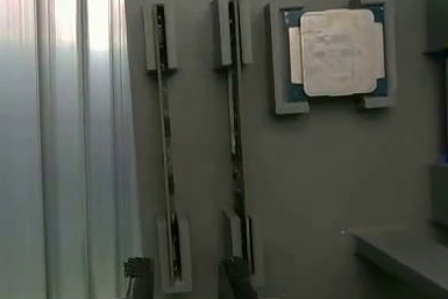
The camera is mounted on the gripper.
### Looking at the picture, what's the actual width of the square silver processor chip at (x=335, y=44)? Reply in plain English.
roughly 0.048 m

